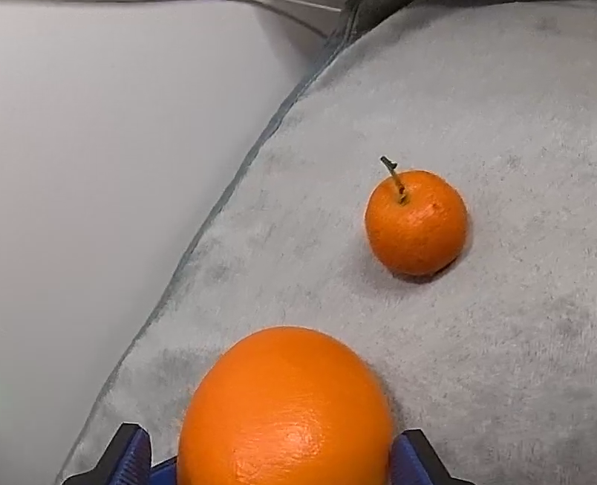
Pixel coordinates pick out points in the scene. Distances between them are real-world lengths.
<question>Tell me how far it is between point 437,325 and point 56,169.</question>
<answer>20.1 cm</answer>
<question>Is point 437,325 less than 10 cm away from where the picture was taken?</question>
<answer>no</answer>
<question>What is the direct line distance between point 63,97 and point 255,149?</question>
<answer>12.0 cm</answer>
<question>10 cm — is point 63,97 closer than that to the camera?</question>
<answer>no</answer>
<question>Point 291,247 — depth?</question>
<answer>21.5 cm</answer>
<question>Could you check which is nearer to the camera, point 255,149 or point 56,169?</question>
<answer>point 56,169</answer>
<question>Figure out whether point 234,111 or point 315,410 is nearer the camera.</question>
<answer>point 315,410</answer>
